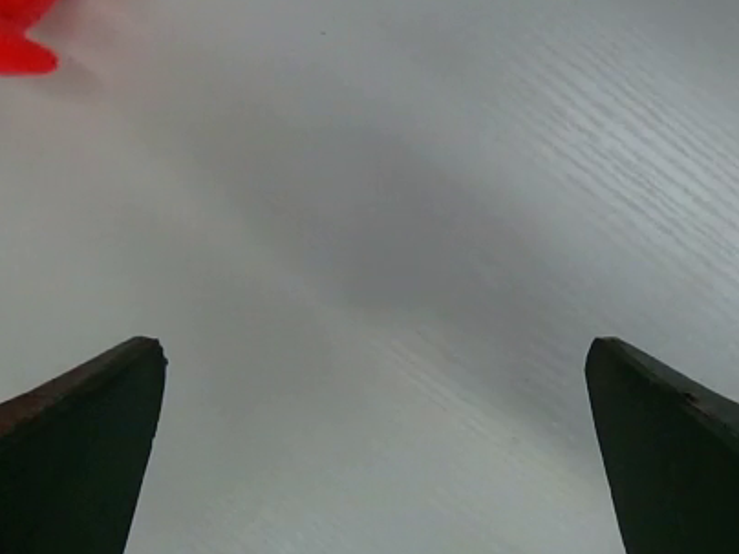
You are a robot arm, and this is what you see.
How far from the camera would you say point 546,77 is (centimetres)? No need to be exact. 24 cm.
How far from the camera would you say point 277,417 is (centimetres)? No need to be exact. 28 cm.
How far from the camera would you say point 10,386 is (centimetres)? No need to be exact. 30 cm.
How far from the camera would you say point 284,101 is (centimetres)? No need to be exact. 26 cm.
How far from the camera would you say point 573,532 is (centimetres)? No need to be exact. 26 cm.
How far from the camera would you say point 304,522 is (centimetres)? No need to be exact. 28 cm.
